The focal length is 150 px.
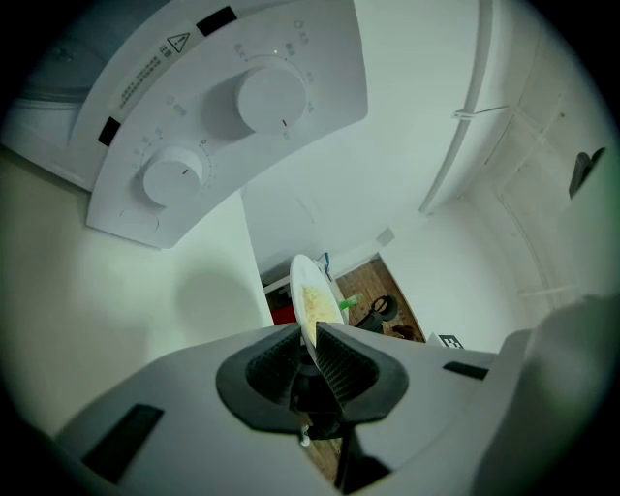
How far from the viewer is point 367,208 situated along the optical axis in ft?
3.644

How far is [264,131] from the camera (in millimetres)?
79

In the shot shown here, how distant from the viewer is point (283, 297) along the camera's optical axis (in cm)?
184.1

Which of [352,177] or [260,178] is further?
[352,177]

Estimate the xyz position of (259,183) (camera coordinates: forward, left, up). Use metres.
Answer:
(0.577, 0.219, 0.288)

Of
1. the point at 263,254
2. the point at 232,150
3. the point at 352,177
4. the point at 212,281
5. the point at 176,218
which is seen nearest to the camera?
the point at 232,150

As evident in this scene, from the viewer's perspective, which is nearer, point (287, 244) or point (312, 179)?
point (312, 179)

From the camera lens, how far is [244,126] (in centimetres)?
7.6

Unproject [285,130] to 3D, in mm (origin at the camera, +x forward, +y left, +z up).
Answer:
(83, 17, 82)

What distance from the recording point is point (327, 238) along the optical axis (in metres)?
1.296

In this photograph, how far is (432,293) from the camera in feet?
4.933

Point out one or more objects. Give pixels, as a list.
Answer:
- plate (312, 295)

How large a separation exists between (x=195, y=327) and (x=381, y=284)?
207.7 cm

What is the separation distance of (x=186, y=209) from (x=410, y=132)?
995 millimetres

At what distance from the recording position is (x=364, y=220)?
4.135 feet

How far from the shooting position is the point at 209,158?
8.5cm

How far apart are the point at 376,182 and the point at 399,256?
125.2 centimetres

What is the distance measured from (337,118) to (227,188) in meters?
0.112
